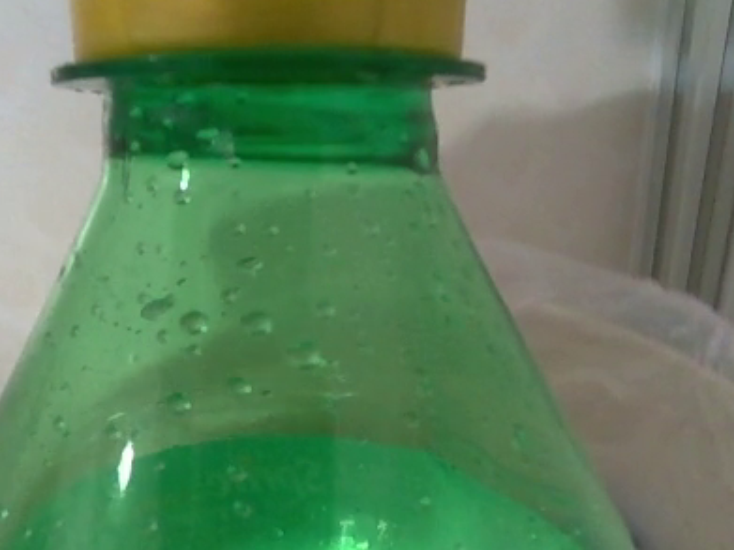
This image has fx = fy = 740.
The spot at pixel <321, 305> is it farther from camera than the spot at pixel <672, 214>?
no

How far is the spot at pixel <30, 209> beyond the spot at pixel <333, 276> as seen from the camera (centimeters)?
25.4 cm

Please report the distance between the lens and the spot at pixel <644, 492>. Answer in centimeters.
24.9 cm

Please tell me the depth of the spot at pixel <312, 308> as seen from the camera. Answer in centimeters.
6.8 cm

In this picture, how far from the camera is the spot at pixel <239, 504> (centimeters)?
5.9 cm

